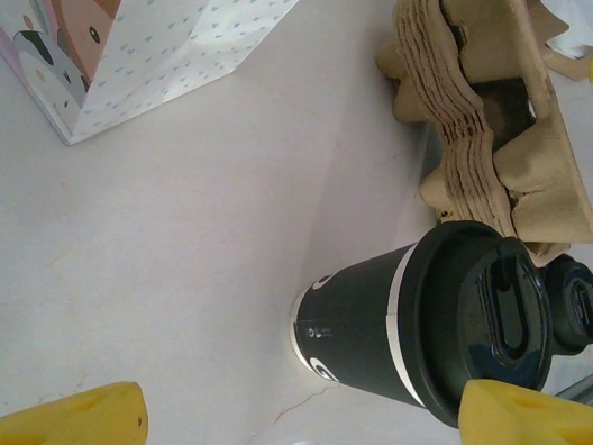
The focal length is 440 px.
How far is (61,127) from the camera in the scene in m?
0.211

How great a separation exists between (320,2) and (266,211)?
176 millimetres

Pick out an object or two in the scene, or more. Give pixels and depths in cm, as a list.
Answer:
- coffee (385, 329): 17.9 cm

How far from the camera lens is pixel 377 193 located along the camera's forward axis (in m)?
0.328

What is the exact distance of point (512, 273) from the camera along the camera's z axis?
0.600ft

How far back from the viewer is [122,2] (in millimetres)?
128

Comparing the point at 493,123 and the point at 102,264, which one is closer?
the point at 102,264

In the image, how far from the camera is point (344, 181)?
31.2 cm

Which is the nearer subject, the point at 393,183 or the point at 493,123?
the point at 493,123

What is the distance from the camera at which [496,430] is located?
77 millimetres

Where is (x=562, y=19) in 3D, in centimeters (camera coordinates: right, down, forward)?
(26.1, -19.9, 43.8)

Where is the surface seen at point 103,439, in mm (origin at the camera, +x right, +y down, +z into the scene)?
(-34, 38, 75)

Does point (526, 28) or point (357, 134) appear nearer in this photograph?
point (526, 28)

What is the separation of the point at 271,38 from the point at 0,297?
22.4 cm

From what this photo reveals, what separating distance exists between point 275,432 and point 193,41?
0.670ft

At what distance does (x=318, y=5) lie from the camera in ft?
1.102

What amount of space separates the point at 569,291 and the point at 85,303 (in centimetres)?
36.0

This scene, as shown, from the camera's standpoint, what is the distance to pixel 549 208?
0.263 meters
